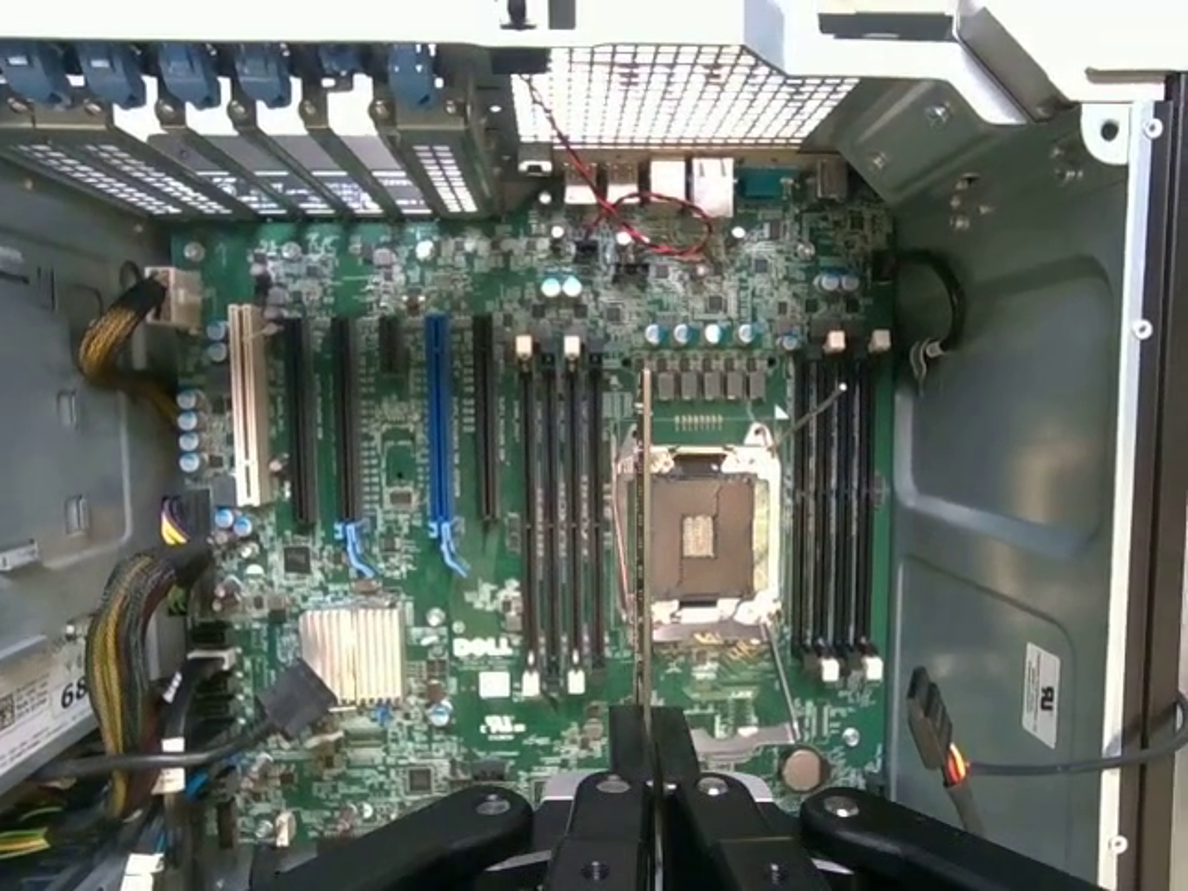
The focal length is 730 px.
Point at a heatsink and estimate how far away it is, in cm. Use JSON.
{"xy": [353, 648], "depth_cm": 33.1}
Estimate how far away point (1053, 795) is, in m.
0.218
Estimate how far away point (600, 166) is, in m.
0.312
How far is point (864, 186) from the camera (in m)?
0.333
